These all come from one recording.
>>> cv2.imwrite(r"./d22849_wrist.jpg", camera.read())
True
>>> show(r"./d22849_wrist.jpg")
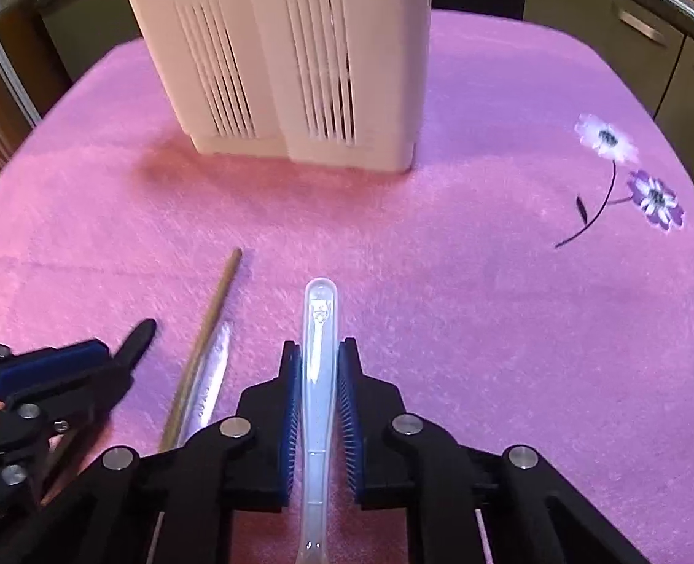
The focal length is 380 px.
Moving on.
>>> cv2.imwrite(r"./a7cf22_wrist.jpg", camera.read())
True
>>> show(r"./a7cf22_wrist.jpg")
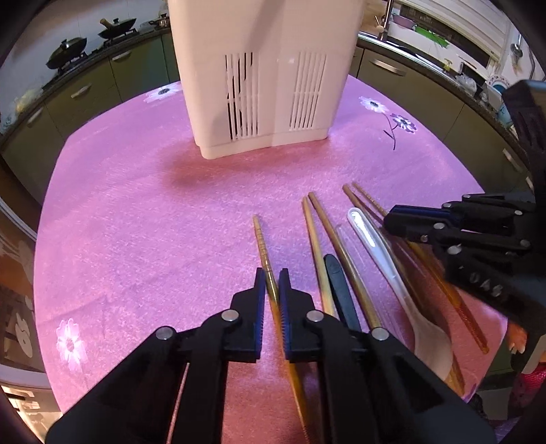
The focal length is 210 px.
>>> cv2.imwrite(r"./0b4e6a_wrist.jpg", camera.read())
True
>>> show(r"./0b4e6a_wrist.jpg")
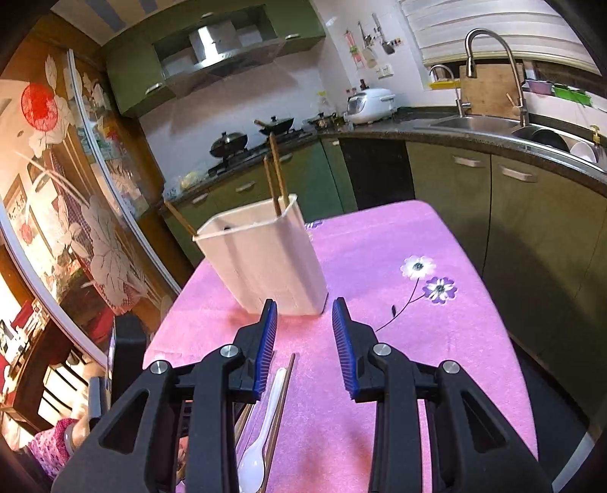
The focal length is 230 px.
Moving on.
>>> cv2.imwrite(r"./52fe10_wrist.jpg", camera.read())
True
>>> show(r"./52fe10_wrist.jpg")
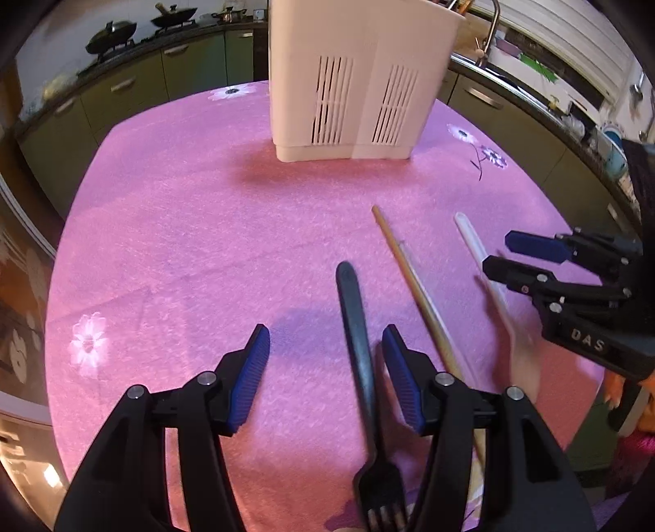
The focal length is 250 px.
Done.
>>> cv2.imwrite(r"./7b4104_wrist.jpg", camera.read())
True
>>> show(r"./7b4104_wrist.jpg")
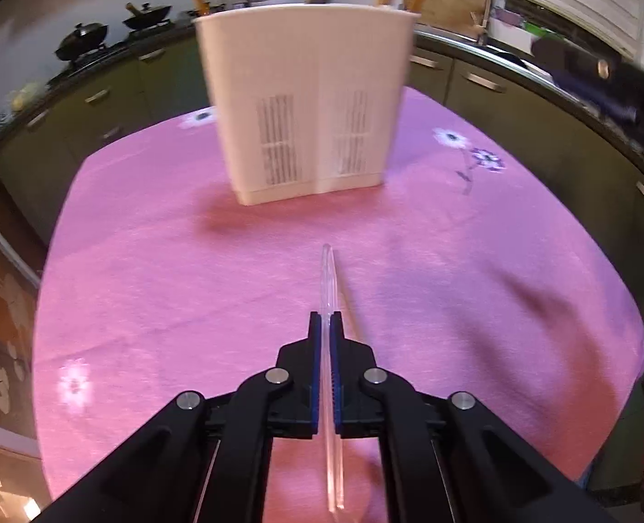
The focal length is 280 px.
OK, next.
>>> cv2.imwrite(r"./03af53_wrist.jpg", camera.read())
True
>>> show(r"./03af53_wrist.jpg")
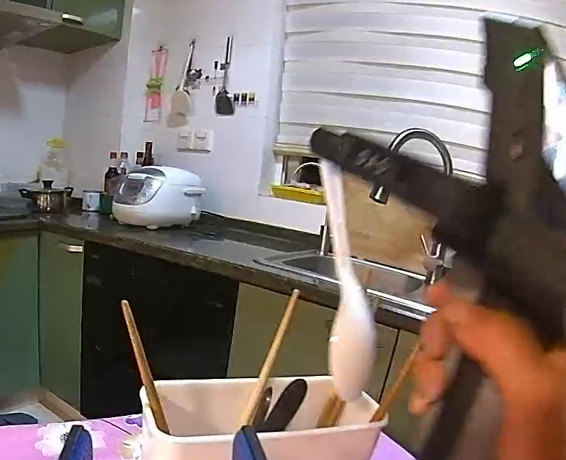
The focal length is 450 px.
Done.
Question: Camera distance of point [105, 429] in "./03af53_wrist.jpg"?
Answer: 0.42 m from the camera.

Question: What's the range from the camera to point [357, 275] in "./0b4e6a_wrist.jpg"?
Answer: It's roughly 0.36 m from the lens.

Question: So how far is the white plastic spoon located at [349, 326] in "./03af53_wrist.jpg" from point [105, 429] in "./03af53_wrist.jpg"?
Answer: Around 0.33 m, point to point.

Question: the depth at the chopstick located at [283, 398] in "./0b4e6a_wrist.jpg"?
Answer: Close to 0.23 m.

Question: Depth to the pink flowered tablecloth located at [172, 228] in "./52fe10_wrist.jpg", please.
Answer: Depth: 0.16 m.

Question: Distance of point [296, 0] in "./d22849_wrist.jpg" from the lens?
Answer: Looks like 0.12 m.

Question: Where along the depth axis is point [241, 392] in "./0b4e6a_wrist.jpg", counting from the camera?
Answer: Its depth is about 0.06 m.

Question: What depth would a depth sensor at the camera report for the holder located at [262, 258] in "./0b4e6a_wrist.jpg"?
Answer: 0.27 m or so.

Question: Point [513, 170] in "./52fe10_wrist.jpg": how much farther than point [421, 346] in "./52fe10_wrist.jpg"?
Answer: 0.14 m farther.

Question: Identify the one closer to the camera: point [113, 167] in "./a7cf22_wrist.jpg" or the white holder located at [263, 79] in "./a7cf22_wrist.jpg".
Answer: the white holder located at [263, 79] in "./a7cf22_wrist.jpg"

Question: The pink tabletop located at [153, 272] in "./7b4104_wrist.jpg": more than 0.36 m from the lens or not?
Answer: No.

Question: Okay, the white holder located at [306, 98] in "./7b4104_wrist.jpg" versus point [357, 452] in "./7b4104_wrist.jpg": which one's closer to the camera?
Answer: The nearer one is point [357, 452] in "./7b4104_wrist.jpg".

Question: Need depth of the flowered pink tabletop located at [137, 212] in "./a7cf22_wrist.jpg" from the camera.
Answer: It's 0.15 m away.

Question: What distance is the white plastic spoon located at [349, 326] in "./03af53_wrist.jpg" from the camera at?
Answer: Looks like 0.24 m.

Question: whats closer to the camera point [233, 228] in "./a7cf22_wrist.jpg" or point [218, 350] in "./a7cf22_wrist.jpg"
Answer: Point [218, 350] in "./a7cf22_wrist.jpg" sits closer.

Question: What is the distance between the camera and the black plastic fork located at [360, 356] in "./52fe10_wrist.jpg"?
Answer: That's 0.12 m.

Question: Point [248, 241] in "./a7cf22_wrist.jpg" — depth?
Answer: Around 0.14 m.

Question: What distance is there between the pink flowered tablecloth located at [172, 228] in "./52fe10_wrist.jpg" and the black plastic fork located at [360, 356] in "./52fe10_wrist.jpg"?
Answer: They're about 0.15 m apart.

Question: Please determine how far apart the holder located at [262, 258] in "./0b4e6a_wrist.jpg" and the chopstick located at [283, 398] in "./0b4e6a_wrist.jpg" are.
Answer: My estimate is 0.17 m.

